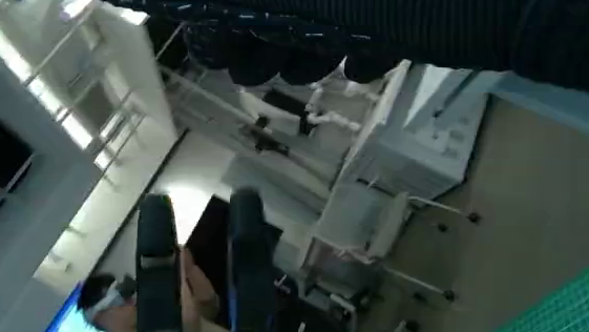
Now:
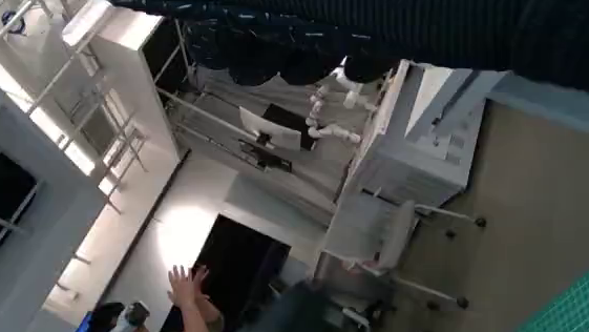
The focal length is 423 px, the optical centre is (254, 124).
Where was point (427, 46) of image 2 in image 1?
on the gripper
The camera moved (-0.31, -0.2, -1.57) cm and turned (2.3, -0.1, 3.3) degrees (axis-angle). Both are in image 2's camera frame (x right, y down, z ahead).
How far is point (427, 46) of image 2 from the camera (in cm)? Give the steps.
Match in image 1: it moves with the camera, so can't triangulate
Estimated depth ≈ 7.0 cm
